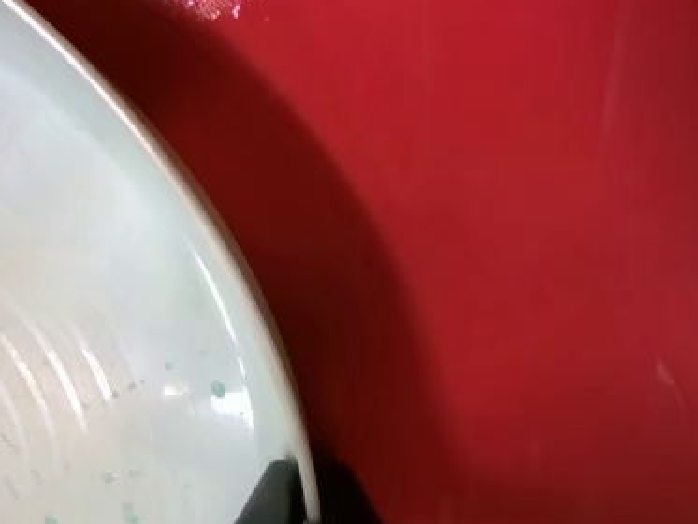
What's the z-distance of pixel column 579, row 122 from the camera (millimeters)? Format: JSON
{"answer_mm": 76}
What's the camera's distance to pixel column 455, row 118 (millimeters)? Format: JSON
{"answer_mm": 78}
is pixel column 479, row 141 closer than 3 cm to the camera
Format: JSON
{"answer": false}
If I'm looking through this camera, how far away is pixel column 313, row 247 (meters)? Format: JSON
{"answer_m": 0.086}
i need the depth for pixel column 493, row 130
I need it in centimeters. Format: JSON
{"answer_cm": 7.8}
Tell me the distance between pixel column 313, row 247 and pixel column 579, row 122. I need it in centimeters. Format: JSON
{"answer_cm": 3.8}
